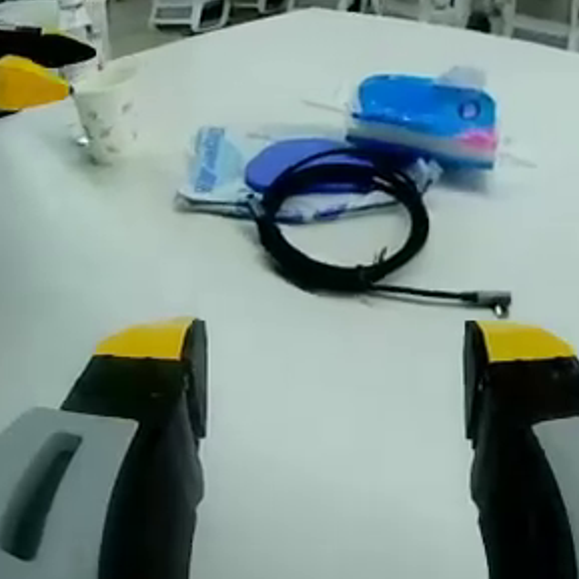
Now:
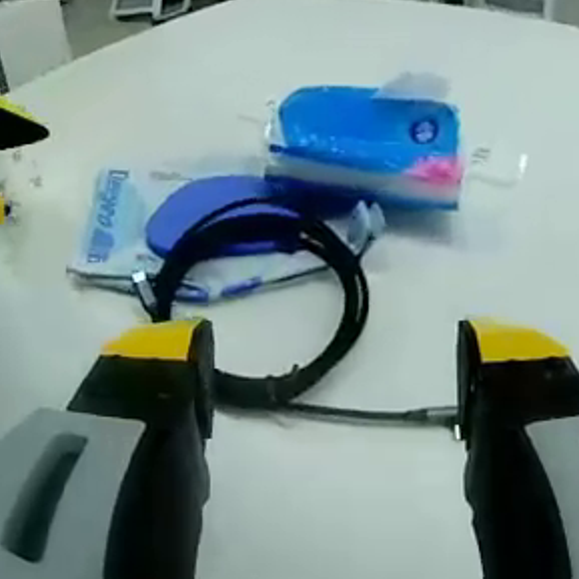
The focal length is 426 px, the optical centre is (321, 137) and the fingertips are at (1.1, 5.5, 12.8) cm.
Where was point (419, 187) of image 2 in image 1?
[465, 148]
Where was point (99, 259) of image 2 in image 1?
[204, 190]
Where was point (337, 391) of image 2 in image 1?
[407, 283]
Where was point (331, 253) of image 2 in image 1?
[400, 191]
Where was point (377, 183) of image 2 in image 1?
[433, 144]
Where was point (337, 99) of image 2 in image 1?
[402, 84]
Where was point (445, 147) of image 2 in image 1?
[485, 122]
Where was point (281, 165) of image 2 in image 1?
[360, 128]
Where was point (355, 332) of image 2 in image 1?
[421, 240]
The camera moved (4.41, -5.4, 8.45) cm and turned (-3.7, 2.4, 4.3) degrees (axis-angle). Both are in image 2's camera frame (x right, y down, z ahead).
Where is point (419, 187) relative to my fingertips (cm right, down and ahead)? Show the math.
In image 1: (465, 148)
Lens distortion: small
With the camera's turn undone = (465, 148) rotated by (3.7, -2.4, -4.3) degrees = (445, 110)
Parallax in y = 110 - 187 = -77 px
Pixels from centre = 110 - 137 = -27 px
Depth = (focal length * move down - pixels from centre * move ahead) / parallax = (426 * (-5.4) - (-27) * 8.45) / (-77) = (-2300.4 - (-228.15)) / (-77) = -2072.25 / (-77) = 26.9 cm
Right of the camera = (x - centre x) * depth / focal length = (419 - 321) * 26.9 / 426 = 6.2 cm
Down from the camera = (y - centre y) * depth / focal length = (187 - 137) * 26.9 / 426 = 3.2 cm
From the fingertips = (right, down, depth) - fingertips = (6.2, 3.2, 26.9) - (1.1, 5.5, 12.8) = (5.1, -2.3, 14.1) cm
Between the fingers? no
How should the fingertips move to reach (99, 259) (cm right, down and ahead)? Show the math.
In image 1: (204, 190)
Lens distortion: too large to triangulate
Depth by eye ≈ 25.4 cm
Right of the camera ≈ -15.2 cm
Down from the camera ≈ 8.3 cm
From the fingertips = (right, down, depth) - fingertips = (-15.2, 8.3, 25.4) - (1.1, 5.5, 12.8) = (-16.3, 2.8, 12.6) cm
Between the fingers? no
